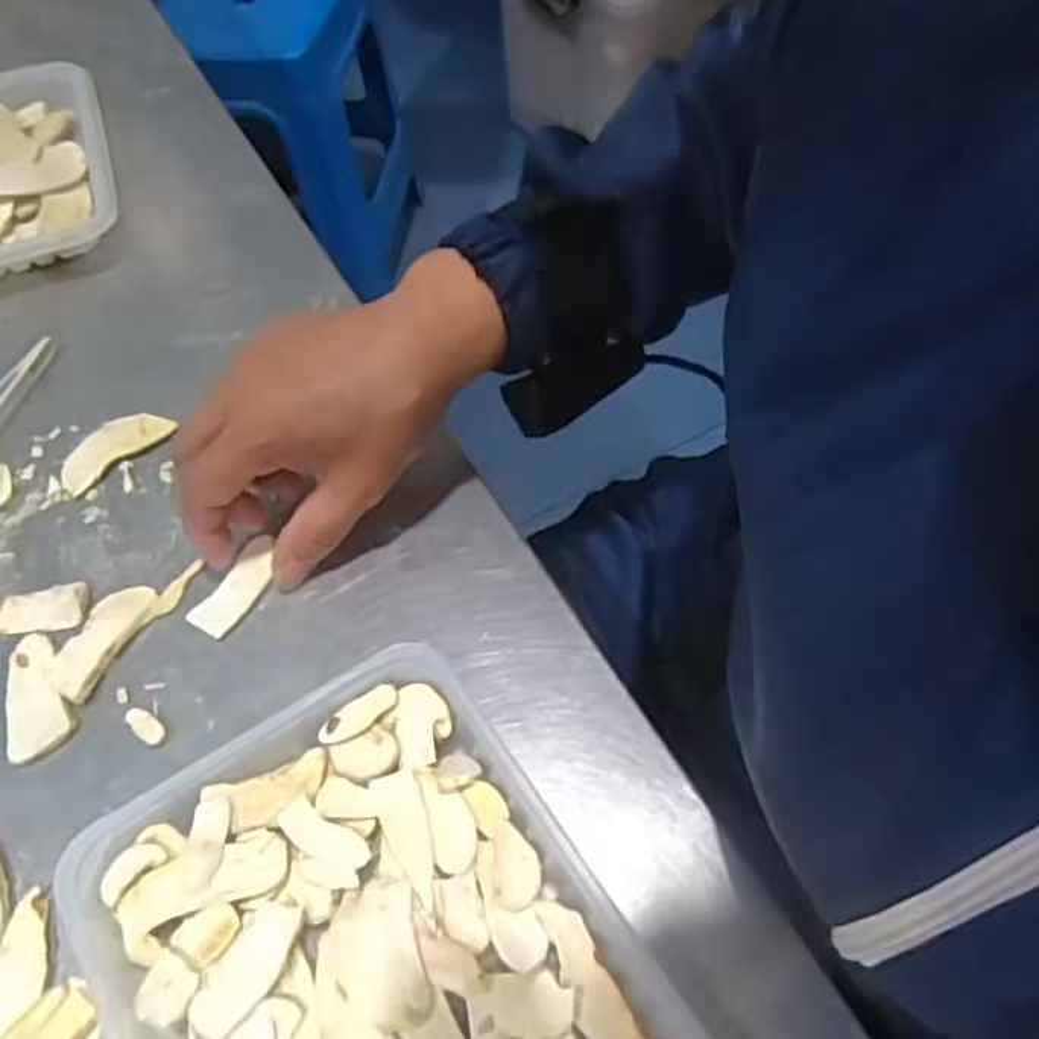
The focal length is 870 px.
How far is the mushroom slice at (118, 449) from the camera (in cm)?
44.9
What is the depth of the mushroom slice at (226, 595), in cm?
40.0
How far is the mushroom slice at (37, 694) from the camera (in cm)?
37.2
